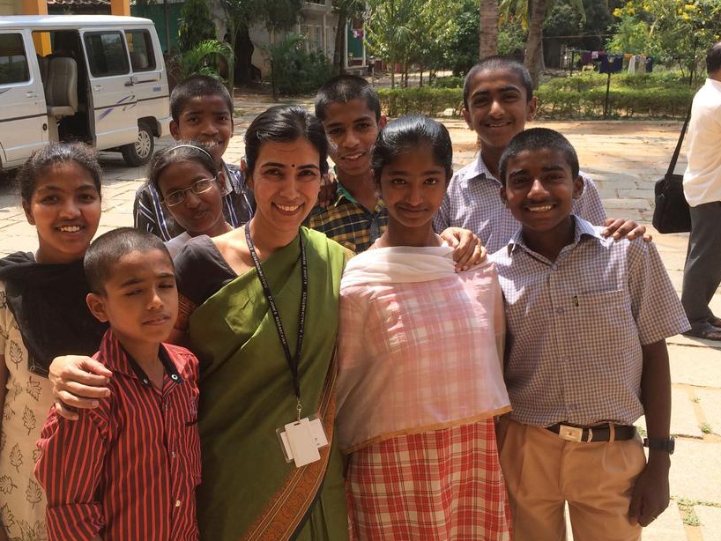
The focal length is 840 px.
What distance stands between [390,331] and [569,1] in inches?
1329

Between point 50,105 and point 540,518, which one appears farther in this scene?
point 50,105

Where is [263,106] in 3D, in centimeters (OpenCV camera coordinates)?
(-240, -406, 2091)

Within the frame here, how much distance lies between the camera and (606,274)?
6.39 feet

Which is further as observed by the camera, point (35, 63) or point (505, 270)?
point (35, 63)

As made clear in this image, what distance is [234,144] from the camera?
1365cm

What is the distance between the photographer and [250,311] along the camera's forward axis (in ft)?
5.36

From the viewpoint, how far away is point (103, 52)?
10659mm

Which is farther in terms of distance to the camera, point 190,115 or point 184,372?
point 190,115

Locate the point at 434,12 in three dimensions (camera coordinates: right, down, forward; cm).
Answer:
(178, -630, 2104)

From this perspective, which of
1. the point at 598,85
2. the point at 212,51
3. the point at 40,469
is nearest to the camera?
the point at 40,469

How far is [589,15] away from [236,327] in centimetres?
4245

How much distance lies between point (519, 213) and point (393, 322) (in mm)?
465

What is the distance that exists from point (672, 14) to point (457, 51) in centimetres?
745

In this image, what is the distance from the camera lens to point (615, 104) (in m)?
18.5

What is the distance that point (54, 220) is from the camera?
1.73 metres

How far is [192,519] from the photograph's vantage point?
5.30 feet

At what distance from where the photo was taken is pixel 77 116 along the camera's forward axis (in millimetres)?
10591

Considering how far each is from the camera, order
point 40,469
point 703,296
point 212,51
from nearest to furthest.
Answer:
point 40,469 → point 703,296 → point 212,51

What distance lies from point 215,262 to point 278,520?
1.72ft

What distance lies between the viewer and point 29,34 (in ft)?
32.1

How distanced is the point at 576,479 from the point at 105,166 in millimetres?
10704

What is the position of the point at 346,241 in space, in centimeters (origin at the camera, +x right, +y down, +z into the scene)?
(-4, -8, 249)
